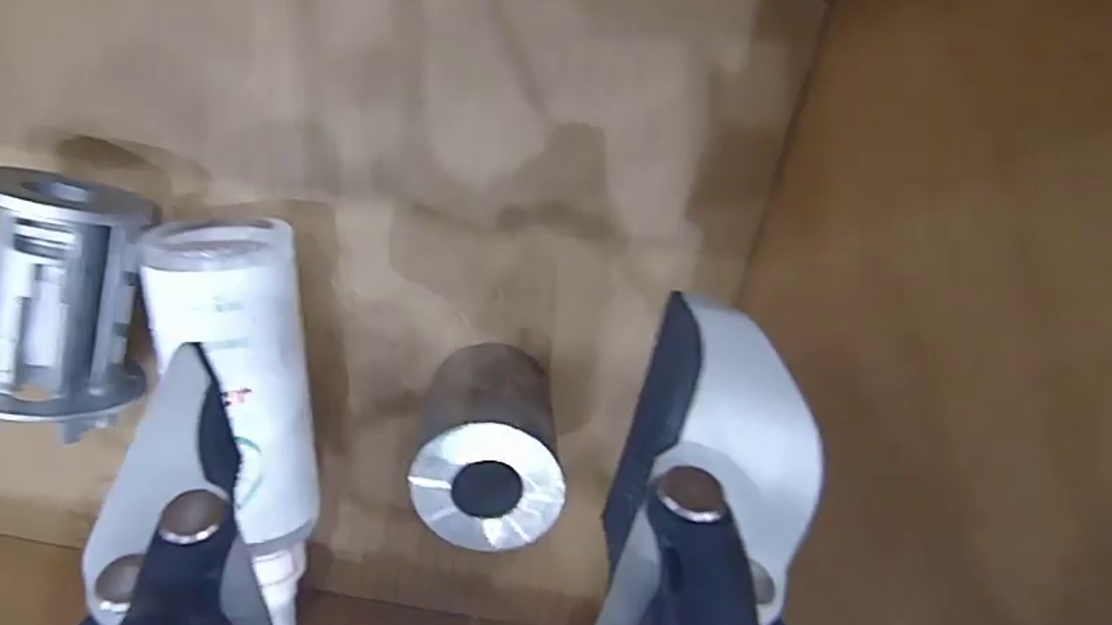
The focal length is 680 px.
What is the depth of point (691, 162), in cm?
18.5
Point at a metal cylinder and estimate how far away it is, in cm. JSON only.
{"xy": [489, 484], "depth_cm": 16.5}
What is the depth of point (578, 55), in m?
0.176
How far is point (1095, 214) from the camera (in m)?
0.089
